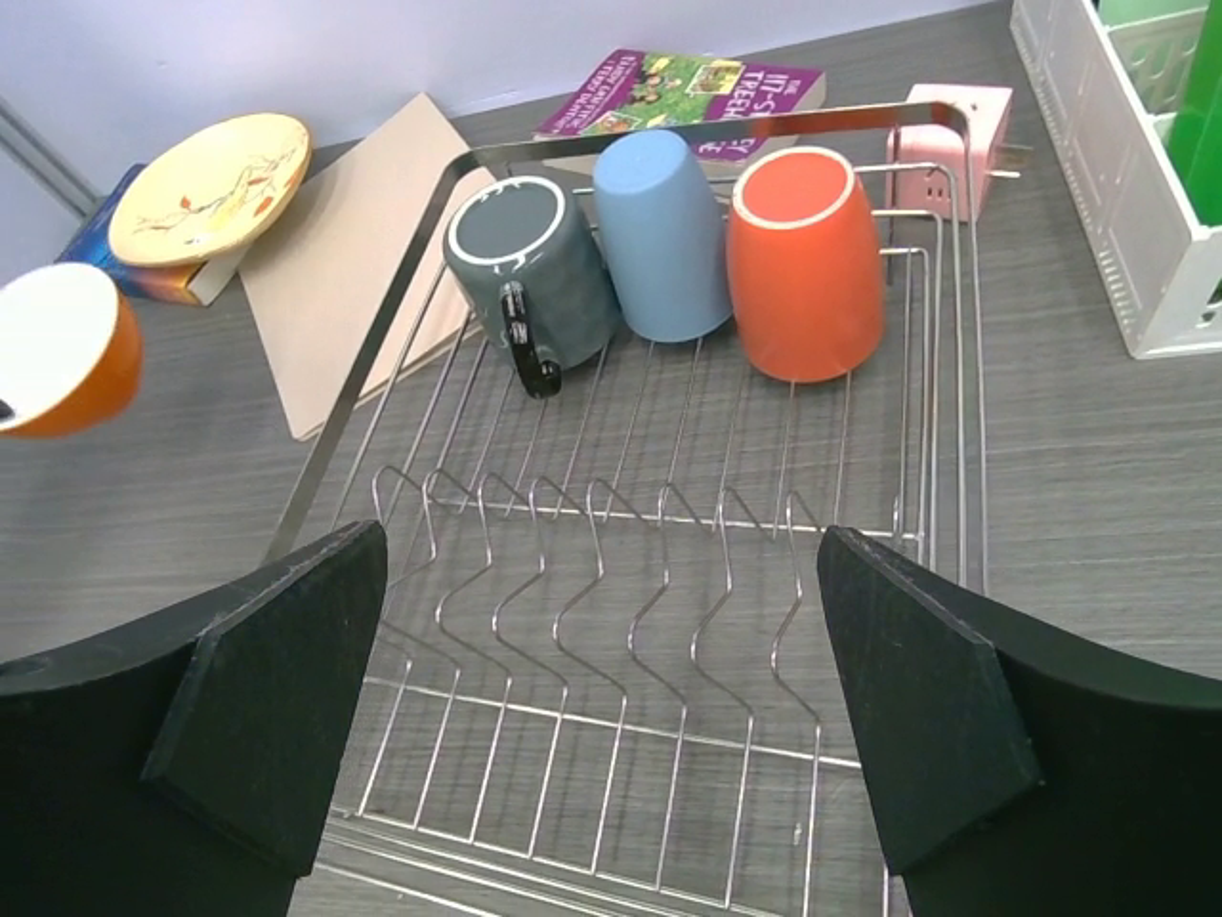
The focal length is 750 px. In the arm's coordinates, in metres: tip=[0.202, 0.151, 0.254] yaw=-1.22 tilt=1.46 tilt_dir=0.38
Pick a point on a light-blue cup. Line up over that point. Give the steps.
Light-blue cup: pixel (659, 230)
Going straight down, the gripper lands at: (766, 776)
Offset right in the picture ≈ -0.013 m
Offset up in the picture ≈ 0.254 m
Picture right, in the arm's axes = (cos(yaw), sin(yaw)) = (cos(-1.22), sin(-1.22)) = (0.344, -0.939)
Picture up, in the arm's axes = (-sin(yaw), cos(yaw)) = (0.939, 0.344)
Move = offset right * picture right + offset up * picture up = -0.013 * (0.344, -0.939) + 0.254 * (0.939, 0.344) = (0.234, 0.100) m
Target = tip + move = (0.202, 0.151) + (0.234, 0.100) = (0.436, 0.251) m
Length of the move = sqrt(0.234^2 + 0.100^2) = 0.254 m
Already lined up (within 0.02 m)? 0.254 >= 0.02, so no
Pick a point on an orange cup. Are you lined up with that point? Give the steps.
Orange cup: pixel (808, 260)
Going straight down, the gripper lands at: (766, 776)
Offset right in the picture ≈ 0.058 m
Offset up in the picture ≈ 0.206 m
Picture right, in the arm's axes = (cos(yaw), sin(yaw)) = (cos(-1.22), sin(-1.22)) = (0.344, -0.939)
Picture up, in the arm's axes = (-sin(yaw), cos(yaw)) = (0.939, 0.344)
Move = offset right * picture right + offset up * picture up = 0.058 * (0.344, -0.939) + 0.206 * (0.939, 0.344) = (0.213, 0.016) m
Target = tip + move = (0.202, 0.151) + (0.213, 0.016) = (0.415, 0.167) m
Length of the move = sqrt(0.213^2 + 0.016^2) = 0.214 m
Lined up (within 0.02 m)? 0.214 >= 0.02, so no
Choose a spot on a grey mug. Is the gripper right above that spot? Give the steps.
Grey mug: pixel (529, 260)
Going straight down, the gripper lands at: (766, 776)
Offset right in the picture ≈ -0.085 m
Offset up in the picture ≈ 0.246 m
Picture right, in the arm's axes = (cos(yaw), sin(yaw)) = (cos(-1.22), sin(-1.22)) = (0.344, -0.939)
Picture up, in the arm's axes = (-sin(yaw), cos(yaw)) = (0.939, 0.344)
Move = offset right * picture right + offset up * picture up = -0.085 * (0.344, -0.939) + 0.246 * (0.939, 0.344) = (0.202, 0.164) m
Target = tip + move = (0.202, 0.151) + (0.202, 0.164) = (0.404, 0.315) m
Length of the move = sqrt(0.202^2 + 0.164^2) = 0.260 m
Lined up (within 0.02 m)? 0.260 >= 0.02, so no
